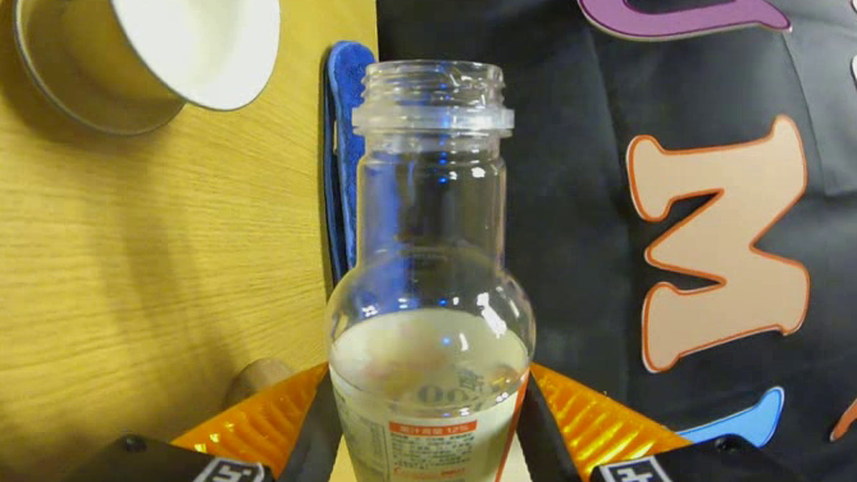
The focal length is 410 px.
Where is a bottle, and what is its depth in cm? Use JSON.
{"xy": [431, 327], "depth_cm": 9.7}
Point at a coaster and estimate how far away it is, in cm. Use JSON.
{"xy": [123, 116], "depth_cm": 12.5}
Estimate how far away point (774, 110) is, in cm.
49.5
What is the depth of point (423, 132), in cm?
9.3
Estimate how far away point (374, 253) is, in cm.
10.4
